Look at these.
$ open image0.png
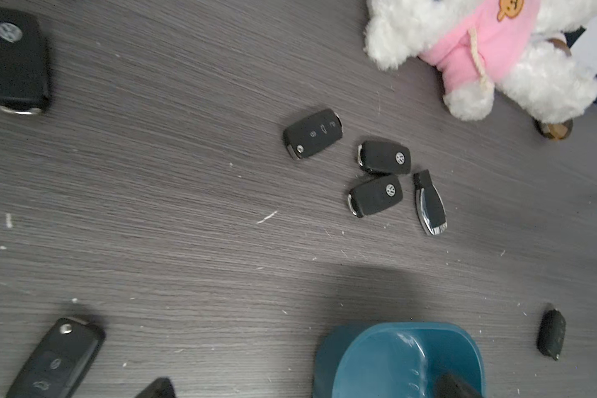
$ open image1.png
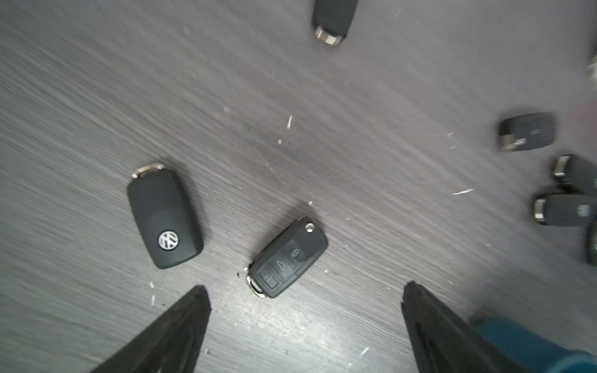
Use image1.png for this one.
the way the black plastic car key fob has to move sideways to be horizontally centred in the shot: right.
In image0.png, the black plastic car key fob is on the left.
